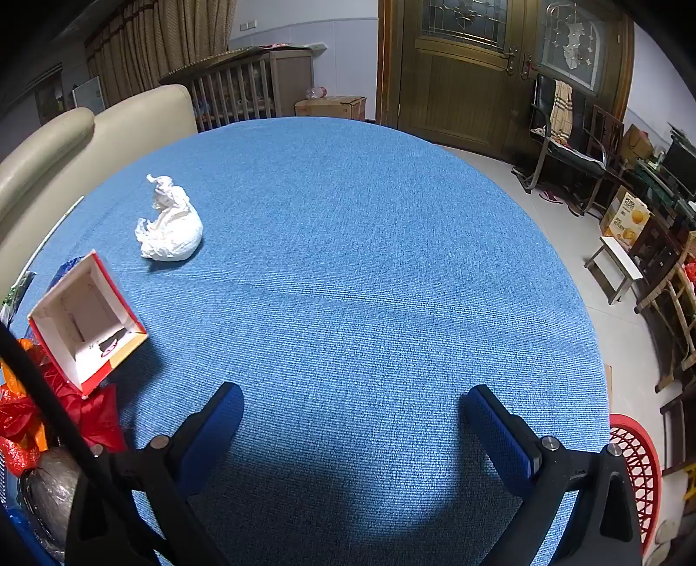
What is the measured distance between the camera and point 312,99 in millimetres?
1619

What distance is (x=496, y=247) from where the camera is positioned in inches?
6.97

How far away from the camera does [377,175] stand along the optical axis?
241 mm

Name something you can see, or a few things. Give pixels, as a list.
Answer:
- red-and-white open box [87, 321]

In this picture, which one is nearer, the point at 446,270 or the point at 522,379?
the point at 522,379

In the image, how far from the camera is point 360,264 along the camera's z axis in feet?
0.54

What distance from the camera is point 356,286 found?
153 millimetres

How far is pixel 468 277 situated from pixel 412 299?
44mm

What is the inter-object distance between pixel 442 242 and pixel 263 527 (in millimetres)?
196

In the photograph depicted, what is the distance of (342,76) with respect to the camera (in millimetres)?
1620

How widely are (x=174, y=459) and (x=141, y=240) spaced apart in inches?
6.62

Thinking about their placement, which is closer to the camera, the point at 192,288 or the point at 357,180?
the point at 192,288

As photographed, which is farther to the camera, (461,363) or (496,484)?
(461,363)

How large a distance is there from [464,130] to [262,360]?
97.11 inches

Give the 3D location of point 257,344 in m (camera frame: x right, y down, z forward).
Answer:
(-0.049, 0.019, 0.130)

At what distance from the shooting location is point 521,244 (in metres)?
0.18

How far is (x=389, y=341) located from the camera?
13.1cm

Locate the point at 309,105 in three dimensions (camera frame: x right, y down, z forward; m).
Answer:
(-0.314, -1.462, 1.524)
